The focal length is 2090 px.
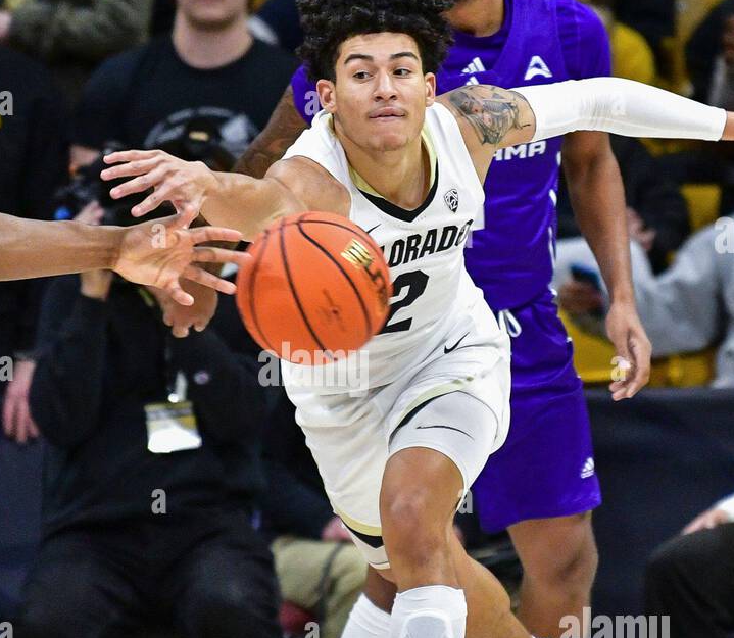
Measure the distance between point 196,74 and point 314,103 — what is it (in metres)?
2.14

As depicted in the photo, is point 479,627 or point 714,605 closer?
point 479,627

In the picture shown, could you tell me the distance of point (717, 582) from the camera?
6.73 meters

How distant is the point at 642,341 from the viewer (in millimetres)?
5563

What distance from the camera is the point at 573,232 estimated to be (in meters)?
7.71

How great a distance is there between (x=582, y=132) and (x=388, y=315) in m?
1.11

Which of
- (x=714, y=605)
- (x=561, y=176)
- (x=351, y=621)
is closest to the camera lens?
(x=351, y=621)

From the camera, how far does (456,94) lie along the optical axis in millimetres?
5148

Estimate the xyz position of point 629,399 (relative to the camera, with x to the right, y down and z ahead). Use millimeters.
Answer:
(898, 277, 7180)

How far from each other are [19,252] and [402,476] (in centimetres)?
106

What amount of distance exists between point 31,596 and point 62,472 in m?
0.47

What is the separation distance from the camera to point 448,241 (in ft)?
16.2

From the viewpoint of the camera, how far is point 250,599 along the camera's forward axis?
627cm

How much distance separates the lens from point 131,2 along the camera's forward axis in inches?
324

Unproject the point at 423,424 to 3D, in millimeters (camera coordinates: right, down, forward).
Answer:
(130, 244, 4846)

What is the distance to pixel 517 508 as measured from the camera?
5670 mm

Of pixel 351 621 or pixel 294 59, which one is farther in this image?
pixel 294 59

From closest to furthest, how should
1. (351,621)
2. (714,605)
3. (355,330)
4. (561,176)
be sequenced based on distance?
(355,330) < (351,621) < (714,605) < (561,176)

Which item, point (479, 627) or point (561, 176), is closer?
point (479, 627)

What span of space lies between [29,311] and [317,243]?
3.23 metres

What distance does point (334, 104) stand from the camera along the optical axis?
4951 mm

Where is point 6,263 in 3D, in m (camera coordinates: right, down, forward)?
(-0.85, -0.13, 4.94)

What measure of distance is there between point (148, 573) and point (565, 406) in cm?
153
